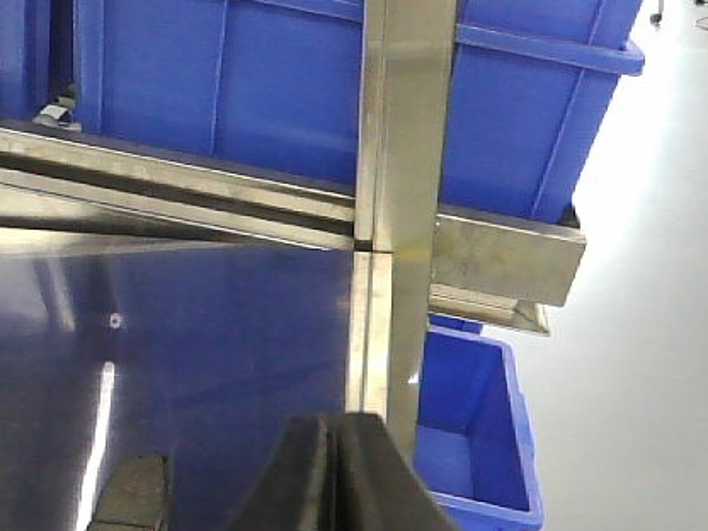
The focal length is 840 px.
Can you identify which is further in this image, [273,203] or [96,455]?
[273,203]

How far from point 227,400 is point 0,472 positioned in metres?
0.133

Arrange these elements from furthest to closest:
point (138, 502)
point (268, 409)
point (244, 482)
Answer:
point (268, 409)
point (244, 482)
point (138, 502)

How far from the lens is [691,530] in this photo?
1530 millimetres

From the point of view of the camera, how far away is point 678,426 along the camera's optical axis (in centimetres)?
176.9

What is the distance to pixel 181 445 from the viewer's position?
0.468 meters

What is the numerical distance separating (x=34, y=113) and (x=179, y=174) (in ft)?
0.548

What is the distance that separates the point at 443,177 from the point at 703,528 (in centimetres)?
113.4

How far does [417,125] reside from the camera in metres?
0.619

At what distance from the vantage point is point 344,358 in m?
0.568

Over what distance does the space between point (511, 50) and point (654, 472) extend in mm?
1226

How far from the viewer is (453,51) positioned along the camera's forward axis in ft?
1.967

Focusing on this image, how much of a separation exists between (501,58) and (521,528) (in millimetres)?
652

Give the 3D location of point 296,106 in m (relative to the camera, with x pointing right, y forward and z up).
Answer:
(-0.048, 0.701, 0.133)

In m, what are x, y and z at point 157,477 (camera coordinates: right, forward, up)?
(-0.101, 0.431, -0.109)

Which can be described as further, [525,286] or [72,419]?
[525,286]

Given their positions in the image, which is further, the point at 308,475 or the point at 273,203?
the point at 273,203

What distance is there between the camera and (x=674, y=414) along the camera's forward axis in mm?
1800

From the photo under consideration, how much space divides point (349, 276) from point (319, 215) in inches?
2.90

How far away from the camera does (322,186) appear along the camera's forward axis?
0.706 meters

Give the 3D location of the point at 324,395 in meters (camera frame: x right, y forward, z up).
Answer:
(-0.019, 0.529, -0.082)

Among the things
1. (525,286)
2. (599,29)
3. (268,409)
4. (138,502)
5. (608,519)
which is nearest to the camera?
(138,502)

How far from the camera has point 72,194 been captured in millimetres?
693
